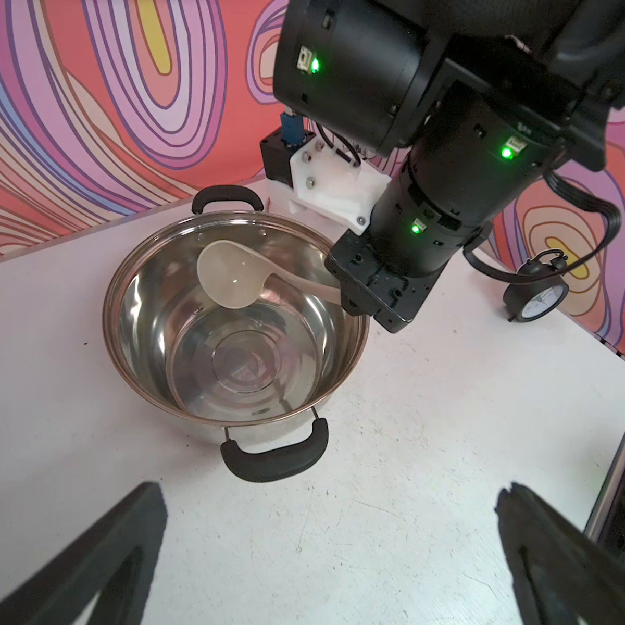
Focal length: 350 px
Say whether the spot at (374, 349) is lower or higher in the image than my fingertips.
In the image, the spot at (374, 349) appears higher than the fingertips.
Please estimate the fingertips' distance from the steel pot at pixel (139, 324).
I'd put it at 328mm.
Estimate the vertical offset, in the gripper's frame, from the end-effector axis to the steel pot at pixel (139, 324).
You'd move 88mm down.
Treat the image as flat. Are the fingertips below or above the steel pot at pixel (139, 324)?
The fingertips appear below the steel pot at pixel (139, 324) in the image.
